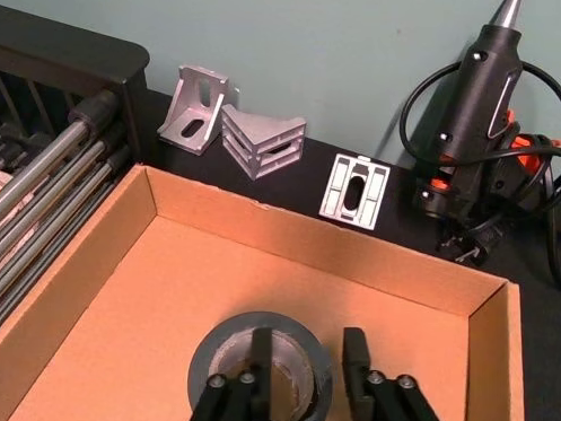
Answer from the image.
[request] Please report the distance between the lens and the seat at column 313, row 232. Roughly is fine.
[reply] can't see any seat
[request] So how far away from us is the point at column 379, row 256 in this picture? Roughly is fine.
[reply] around 22 cm
[request] what is distance of the point at column 158, row 370 to the camera
Roughly is fine.
[reply] around 21 cm
[request] Tell me the distance from the viewpoint to the silver tape at column 315, row 358. Roughly is fine.
[reply] around 19 cm
